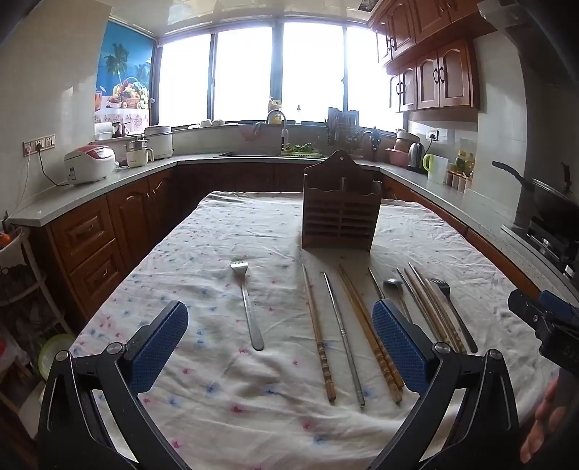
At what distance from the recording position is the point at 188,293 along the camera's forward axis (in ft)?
0.972

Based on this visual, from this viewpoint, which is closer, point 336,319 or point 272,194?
point 336,319

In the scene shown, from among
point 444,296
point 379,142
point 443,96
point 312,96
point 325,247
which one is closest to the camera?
point 444,296

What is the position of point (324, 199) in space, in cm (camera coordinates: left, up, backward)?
(-8.2, 6.7, -38.8)

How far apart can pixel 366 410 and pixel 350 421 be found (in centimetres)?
2.0

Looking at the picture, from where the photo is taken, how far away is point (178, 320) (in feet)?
0.310

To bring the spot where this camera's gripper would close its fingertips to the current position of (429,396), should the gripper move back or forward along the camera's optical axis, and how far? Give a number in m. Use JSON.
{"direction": "back", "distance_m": 0.090}

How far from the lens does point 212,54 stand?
1.642 metres

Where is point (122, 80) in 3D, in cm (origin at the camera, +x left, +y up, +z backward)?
(142.0, 142.6, -126.7)

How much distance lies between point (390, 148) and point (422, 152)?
421 millimetres

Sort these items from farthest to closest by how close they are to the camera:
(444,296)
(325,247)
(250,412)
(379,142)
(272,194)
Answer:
(379,142), (272,194), (325,247), (444,296), (250,412)

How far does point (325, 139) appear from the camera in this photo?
176.1cm

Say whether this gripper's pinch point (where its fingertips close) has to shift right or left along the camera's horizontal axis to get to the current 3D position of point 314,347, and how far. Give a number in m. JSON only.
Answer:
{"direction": "right", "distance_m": 0.040}

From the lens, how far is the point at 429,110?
1.052m

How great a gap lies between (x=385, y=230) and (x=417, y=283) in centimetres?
21.6

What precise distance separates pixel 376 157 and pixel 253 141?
1084 millimetres

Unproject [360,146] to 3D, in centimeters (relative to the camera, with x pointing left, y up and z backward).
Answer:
(-66.5, 74.2, -162.8)

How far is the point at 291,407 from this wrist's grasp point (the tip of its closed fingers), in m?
0.121

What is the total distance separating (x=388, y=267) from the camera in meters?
0.370

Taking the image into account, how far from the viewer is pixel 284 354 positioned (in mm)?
214

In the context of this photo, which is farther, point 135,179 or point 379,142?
point 379,142

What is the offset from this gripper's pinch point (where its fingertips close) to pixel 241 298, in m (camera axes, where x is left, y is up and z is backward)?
(0.050, -0.049, -0.164)

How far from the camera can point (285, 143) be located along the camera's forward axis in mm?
1712

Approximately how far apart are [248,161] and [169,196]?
0.600 m

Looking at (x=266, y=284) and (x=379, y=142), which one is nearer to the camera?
(x=266, y=284)

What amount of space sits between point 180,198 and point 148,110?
1273mm

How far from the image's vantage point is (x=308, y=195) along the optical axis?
0.388 m
